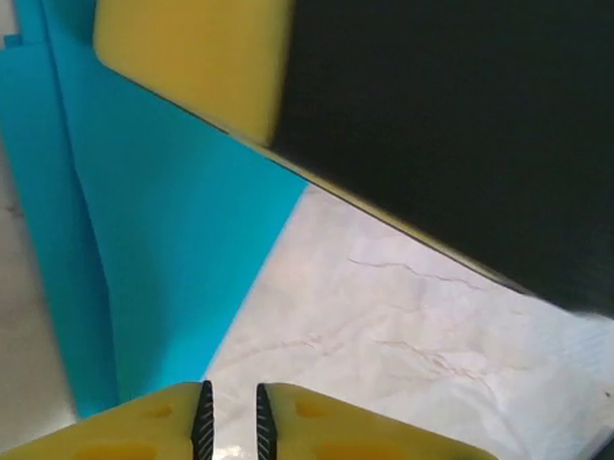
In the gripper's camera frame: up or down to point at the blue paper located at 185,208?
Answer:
up
